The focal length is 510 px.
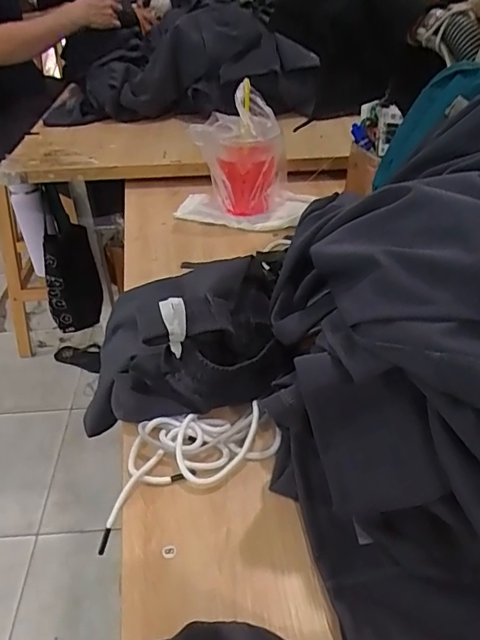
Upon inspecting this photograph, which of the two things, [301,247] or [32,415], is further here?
[32,415]

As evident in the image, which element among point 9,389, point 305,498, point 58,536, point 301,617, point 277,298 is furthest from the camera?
point 9,389

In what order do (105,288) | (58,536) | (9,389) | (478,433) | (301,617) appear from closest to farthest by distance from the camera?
1. (478,433)
2. (301,617)
3. (58,536)
4. (105,288)
5. (9,389)

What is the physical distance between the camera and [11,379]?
1.71 m

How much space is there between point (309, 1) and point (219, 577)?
68.6 centimetres

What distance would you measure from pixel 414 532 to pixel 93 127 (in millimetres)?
1075

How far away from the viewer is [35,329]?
74.44 inches

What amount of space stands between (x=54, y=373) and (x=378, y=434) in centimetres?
150.7

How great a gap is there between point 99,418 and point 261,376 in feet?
0.81

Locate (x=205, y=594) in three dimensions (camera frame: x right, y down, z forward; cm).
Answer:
(-2.7, 21.6, 40.3)

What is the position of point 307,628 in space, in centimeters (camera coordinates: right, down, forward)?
(5.0, 22.8, 37.8)

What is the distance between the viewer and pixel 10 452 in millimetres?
1439

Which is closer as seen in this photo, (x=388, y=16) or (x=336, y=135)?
(x=388, y=16)

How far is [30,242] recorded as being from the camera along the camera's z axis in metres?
1.35

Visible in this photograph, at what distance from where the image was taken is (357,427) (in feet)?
1.27

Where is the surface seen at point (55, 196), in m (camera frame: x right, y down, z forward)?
(-0.441, -0.297, 1.226)

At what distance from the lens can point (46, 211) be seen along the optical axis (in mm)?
1218

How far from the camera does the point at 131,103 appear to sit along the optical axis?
1154 mm

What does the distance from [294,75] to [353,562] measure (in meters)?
0.96

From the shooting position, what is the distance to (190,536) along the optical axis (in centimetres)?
44.2

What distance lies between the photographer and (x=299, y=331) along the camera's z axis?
480mm

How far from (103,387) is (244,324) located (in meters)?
0.20

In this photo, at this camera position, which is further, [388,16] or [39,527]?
[39,527]
